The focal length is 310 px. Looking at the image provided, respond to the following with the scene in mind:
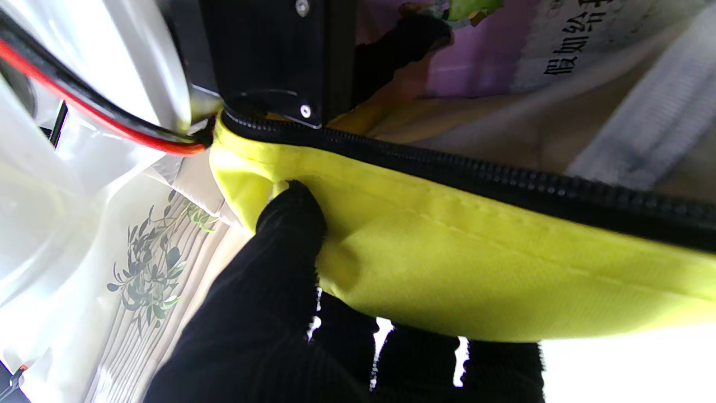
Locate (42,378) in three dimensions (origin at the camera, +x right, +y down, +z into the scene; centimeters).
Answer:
(-69.7, 39.6, 69.3)

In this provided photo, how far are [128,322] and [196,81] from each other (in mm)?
789

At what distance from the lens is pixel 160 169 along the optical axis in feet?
2.607

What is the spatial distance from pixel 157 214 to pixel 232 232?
0.228 metres

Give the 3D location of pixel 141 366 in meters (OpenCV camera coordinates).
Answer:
(-0.428, 0.339, 0.644)

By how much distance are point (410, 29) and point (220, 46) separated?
11.7 cm

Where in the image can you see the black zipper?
[503, 184]

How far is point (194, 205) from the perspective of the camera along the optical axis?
73.7 cm

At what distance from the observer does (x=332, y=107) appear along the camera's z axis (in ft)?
0.309

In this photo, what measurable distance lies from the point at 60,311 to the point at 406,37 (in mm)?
988

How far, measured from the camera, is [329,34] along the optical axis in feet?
0.260

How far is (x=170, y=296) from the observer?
676mm

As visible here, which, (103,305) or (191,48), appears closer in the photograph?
(191,48)

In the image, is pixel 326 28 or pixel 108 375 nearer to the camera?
pixel 326 28

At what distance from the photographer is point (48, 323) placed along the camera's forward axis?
73.6 centimetres

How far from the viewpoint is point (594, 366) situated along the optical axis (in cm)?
41.9

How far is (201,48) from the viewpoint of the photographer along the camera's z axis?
0.086m
